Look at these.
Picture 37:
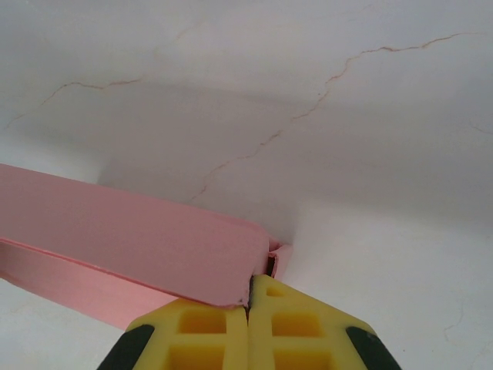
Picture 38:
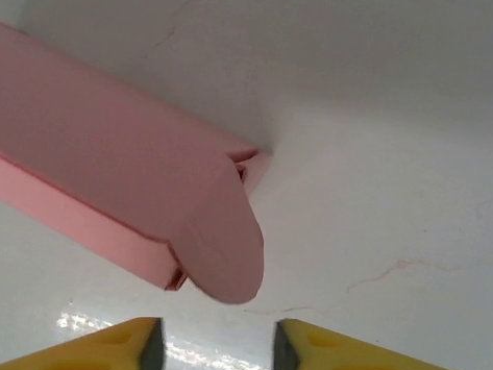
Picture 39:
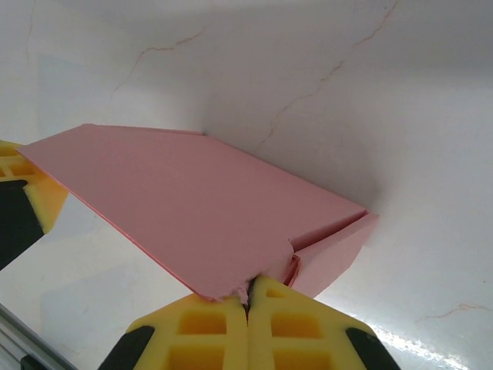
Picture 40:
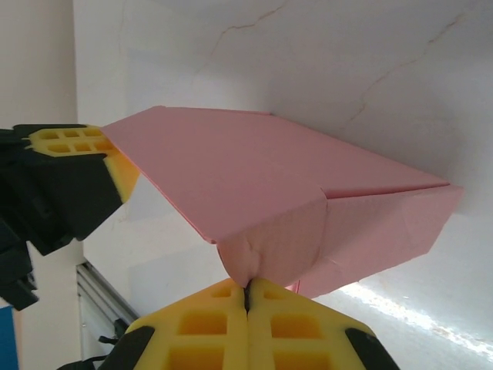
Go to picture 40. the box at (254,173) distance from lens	11.6 centimeters
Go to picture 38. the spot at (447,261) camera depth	20.4 centimeters
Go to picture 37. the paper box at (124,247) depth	9.2 centimeters
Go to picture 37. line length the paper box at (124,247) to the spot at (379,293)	15.8 centimeters
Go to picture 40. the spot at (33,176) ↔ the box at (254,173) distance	11.8 centimeters
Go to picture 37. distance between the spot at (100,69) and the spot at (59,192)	17.0 centimeters
